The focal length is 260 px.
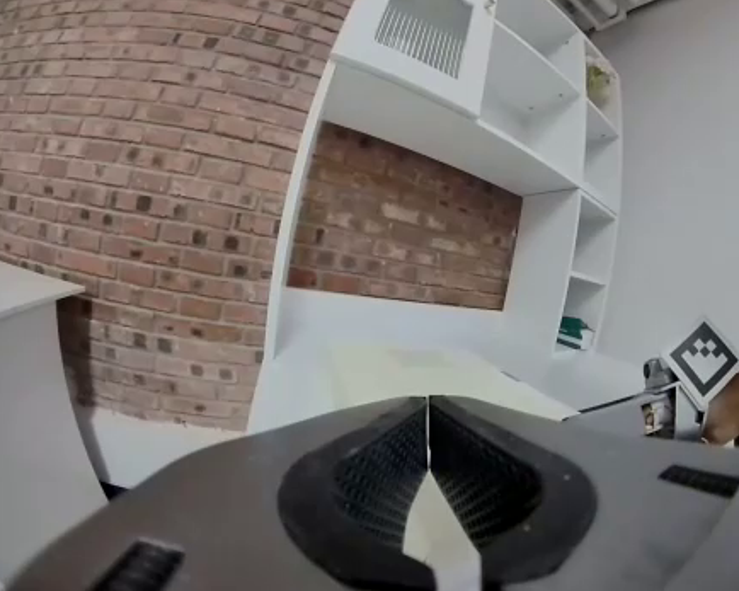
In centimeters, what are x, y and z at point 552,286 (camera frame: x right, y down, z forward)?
(53.7, -1.4, 64.3)

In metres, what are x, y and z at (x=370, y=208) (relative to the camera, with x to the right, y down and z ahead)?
(-0.003, -0.249, 0.724)

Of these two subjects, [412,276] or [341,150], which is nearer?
[341,150]

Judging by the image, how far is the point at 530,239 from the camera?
0.728 meters

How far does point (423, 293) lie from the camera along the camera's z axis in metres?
0.825

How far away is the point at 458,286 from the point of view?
33.78 inches

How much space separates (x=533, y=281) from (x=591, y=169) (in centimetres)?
56.5

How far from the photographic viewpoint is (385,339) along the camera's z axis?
2.361 feet

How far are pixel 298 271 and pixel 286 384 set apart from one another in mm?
395

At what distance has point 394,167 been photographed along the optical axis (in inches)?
28.06

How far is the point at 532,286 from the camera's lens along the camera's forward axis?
2.351 ft

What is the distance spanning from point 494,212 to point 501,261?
194mm

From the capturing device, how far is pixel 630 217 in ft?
2.206

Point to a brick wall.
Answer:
(121,137)

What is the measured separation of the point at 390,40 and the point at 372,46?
0.047 metres

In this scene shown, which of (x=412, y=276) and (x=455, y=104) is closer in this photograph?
(x=455, y=104)

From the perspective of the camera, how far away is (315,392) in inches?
14.52

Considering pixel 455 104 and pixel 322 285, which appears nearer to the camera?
pixel 455 104
